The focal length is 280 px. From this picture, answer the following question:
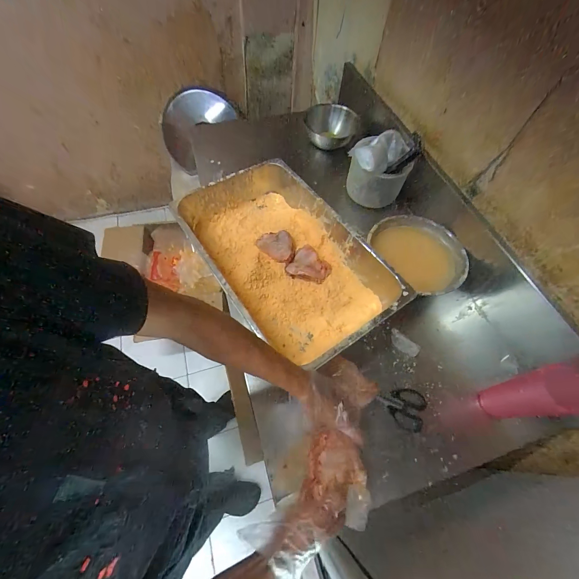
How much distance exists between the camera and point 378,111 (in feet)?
3.003

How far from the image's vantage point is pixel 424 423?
0.557 m

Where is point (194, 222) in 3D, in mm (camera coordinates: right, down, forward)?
(-255, -179, 752)

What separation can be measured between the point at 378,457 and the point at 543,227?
0.546m

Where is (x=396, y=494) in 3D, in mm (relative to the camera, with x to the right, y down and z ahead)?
(192, 366, 502)

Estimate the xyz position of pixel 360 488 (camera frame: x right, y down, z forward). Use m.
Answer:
(0.113, 0.313, 0.442)

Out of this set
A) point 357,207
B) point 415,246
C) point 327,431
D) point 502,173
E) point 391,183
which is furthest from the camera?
point 357,207

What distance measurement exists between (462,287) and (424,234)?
0.164m

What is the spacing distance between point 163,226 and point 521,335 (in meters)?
1.483

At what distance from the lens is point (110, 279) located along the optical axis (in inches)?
10.47

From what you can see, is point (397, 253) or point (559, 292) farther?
point (397, 253)

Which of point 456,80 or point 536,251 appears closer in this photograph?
point 536,251

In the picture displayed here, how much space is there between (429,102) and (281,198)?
627mm

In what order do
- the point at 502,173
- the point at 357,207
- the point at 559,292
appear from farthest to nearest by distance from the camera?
the point at 357,207 → the point at 502,173 → the point at 559,292

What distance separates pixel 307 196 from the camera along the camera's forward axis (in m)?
0.750

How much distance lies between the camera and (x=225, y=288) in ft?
1.877

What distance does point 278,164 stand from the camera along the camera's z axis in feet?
2.535

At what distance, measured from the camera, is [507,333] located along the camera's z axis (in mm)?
745

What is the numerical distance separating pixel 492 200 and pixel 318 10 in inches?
30.79

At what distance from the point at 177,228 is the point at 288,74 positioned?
0.888 meters

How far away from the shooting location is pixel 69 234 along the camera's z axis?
230 mm

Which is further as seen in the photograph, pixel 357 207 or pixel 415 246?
pixel 357 207

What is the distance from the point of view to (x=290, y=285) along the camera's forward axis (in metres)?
0.686
